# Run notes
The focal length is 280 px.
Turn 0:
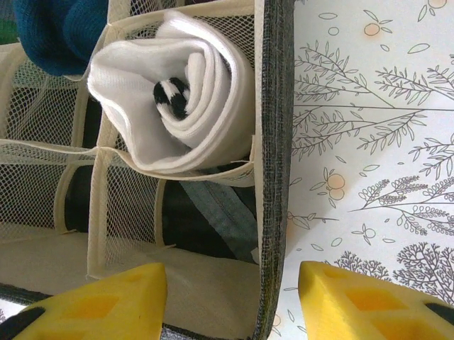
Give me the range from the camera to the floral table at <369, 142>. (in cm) 16.9
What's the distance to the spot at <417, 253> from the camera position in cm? 16.0
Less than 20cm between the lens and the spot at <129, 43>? yes
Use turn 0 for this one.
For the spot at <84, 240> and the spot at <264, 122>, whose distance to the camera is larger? spot at <84, 240>
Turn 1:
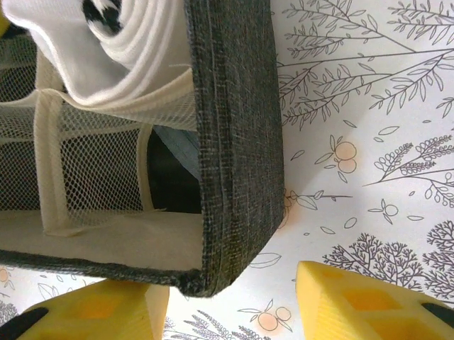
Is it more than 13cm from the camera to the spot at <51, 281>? yes
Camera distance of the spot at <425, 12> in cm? 12.9
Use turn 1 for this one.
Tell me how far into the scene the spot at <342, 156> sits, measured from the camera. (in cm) 14.4
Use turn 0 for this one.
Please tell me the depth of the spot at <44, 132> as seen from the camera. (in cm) 18.8
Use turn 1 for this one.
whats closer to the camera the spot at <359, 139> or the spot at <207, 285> spot at <207, 285>
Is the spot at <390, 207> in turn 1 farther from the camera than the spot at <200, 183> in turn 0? no
